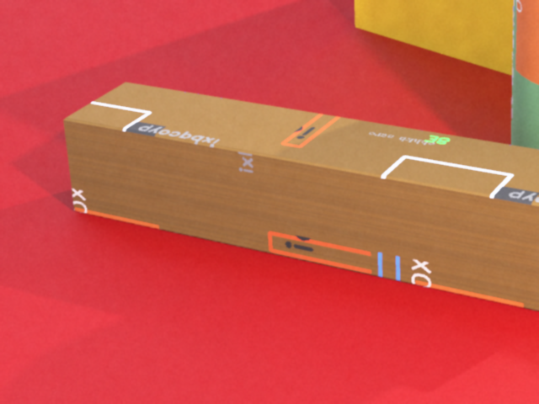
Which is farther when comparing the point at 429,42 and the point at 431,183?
the point at 429,42

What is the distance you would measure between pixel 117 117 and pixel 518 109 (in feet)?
0.490

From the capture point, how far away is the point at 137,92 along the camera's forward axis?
57.9 centimetres

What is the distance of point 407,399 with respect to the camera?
17.57 inches

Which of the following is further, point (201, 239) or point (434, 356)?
point (201, 239)

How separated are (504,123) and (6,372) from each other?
258 millimetres

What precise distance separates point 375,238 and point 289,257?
0.038m

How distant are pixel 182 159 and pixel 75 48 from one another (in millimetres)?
228

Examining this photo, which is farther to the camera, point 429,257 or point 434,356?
point 429,257

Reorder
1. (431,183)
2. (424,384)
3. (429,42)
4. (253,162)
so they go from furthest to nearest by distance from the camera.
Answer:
(429,42)
(253,162)
(431,183)
(424,384)

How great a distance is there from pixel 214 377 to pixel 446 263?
0.298ft

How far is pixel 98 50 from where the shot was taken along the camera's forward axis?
2.433 ft

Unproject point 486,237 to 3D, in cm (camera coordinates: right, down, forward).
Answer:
(7.1, 1.2, 48.6)

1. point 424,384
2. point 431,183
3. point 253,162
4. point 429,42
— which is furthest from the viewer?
point 429,42

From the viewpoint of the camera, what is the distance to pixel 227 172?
0.530 m

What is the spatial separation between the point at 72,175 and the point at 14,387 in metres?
0.124

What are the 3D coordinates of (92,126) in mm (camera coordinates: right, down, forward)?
(-66, -28, 553)

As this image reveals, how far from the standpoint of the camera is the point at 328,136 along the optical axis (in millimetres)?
529

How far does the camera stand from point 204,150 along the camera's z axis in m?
0.531

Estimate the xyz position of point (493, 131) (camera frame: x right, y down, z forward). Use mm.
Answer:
(94, -29, 624)

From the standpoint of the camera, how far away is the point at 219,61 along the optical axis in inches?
28.27

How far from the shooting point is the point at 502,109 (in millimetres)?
645

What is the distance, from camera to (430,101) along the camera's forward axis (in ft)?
2.160
